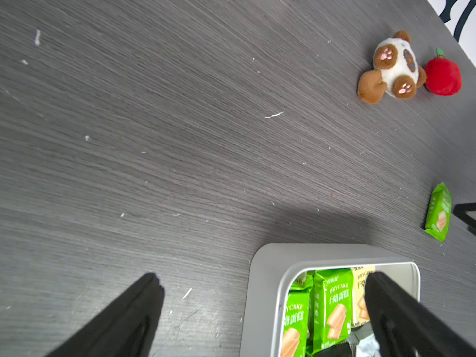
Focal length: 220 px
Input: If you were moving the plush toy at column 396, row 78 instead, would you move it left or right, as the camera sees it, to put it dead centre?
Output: Left.
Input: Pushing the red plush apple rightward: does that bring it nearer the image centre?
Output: No.
